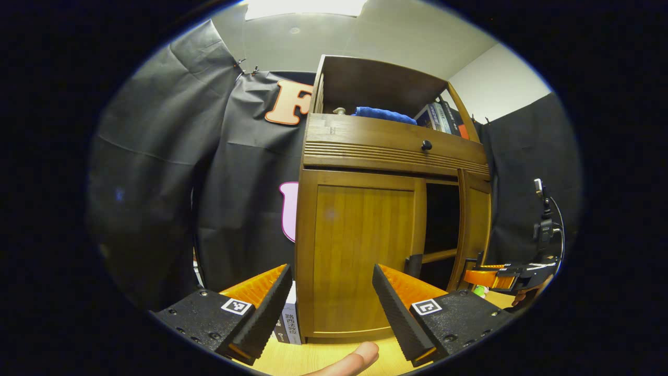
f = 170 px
Is the distance from the camera to pixel (265, 106) smaller than the distance from the camera to pixel (394, 133)? Answer yes or no.
No.
Who's closer to the camera, pixel (357, 144) or pixel (211, 141)?
Pixel (357, 144).
Where along the depth axis is pixel (293, 132), counting from the camera (inches)? No need to be exact.
Roughly 27 in.
Length of the straight line joining pixel (211, 141) and pixel (265, 106) (inches)? No need to be exact.
Roughly 13 in.
